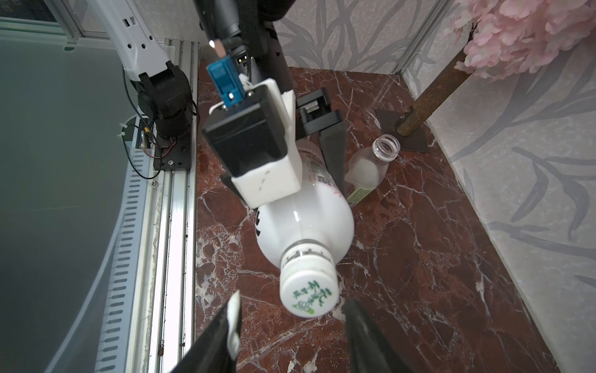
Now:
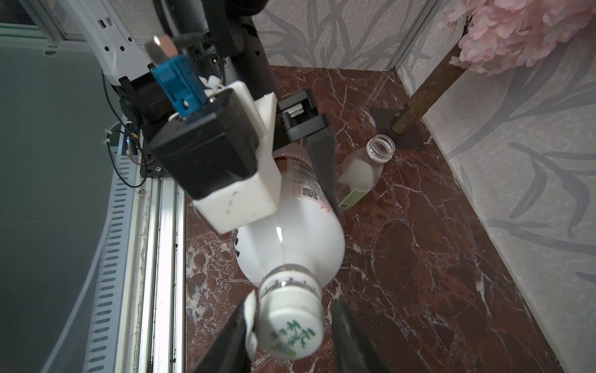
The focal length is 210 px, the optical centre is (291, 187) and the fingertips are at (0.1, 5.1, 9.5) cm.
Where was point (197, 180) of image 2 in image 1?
[238, 159]
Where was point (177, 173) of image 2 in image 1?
[223, 153]
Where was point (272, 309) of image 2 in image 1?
[295, 271]
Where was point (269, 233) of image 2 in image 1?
[288, 213]
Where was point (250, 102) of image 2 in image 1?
[279, 96]
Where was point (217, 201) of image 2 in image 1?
[252, 179]
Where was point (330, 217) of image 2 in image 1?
[342, 202]
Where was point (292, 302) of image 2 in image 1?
[312, 266]
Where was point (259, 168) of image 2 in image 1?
[288, 152]
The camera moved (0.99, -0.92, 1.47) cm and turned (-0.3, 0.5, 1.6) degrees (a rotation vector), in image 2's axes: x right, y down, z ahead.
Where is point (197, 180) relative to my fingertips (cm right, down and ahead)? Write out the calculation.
In image 1: (238, 159)
Lens distortion: small
Corrected for the turn = (238, 159) rotated by (0.3, -0.5, -1.6) degrees = (235, 159)
Parallax in x = 235 − 197 = 38 px
Pixels from centre = 235 − 291 = -56 px
Depth = (focal length × move right − pixels from centre × move ahead) / parallax = (210 × 0.99 − (-56) × 1.47) / 38 = (207.9 − (-82.32)) / 38 = 290.22 / 38 = 7.6 cm
Right of the camera = (x − centre x) × depth / focal length = (197 − 291) × 7.6 / 210 = -3.4 cm
Down from the camera = (y − centre y) × depth / focal length = (180 − 187) × 7.6 / 210 = -0.3 cm
From the fingertips = (right, down, depth) − fingertips = (-3.4, -0.3, 7.6) − (0.1, 5.1, 9.5) = (-3.5, -5.4, -1.9) cm
Between the fingers? no
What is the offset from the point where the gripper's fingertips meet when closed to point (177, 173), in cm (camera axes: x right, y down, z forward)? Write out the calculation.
In image 1: (223, 153)
Lens distortion: small
Corrected for the turn = (223, 153) rotated by (0.3, -0.5, -1.6) degrees = (220, 154)
Parallax in x = 220 − 177 = 43 px
Pixels from centre = 220 − 291 = -71 px
Depth = (focal length × move right − pixels from centre × move ahead) / parallax = (210 × 0.99 − (-71) × 1.47) / 43 = (207.9 − (-104.37)) / 43 = 312.27 / 43 = 7.3 cm
Right of the camera = (x − centre x) × depth / focal length = (177 − 291) × 7.3 / 210 = -4.0 cm
Down from the camera = (y − centre y) × depth / focal length = (173 − 187) × 7.3 / 210 = -0.5 cm
From the fingertips = (right, down, depth) − fingertips = (-4.0, -0.5, 7.3) − (0.1, 5.1, 9.5) = (-4.1, -5.6, -2.2) cm
Between the fingers? no
